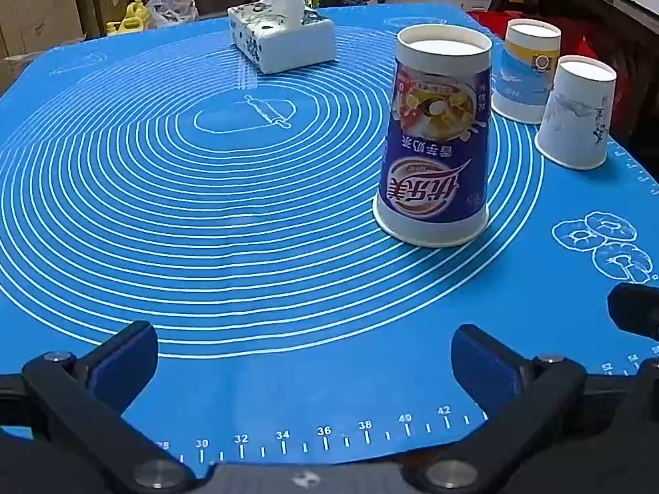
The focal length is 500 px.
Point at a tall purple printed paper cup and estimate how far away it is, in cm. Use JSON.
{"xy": [433, 139], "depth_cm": 27.4}
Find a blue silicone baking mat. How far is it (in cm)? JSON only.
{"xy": [186, 201], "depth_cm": 36.6}
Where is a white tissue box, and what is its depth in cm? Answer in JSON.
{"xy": [281, 38], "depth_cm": 51.5}
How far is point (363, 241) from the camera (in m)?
0.320
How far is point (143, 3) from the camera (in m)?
1.841
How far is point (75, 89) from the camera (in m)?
0.564
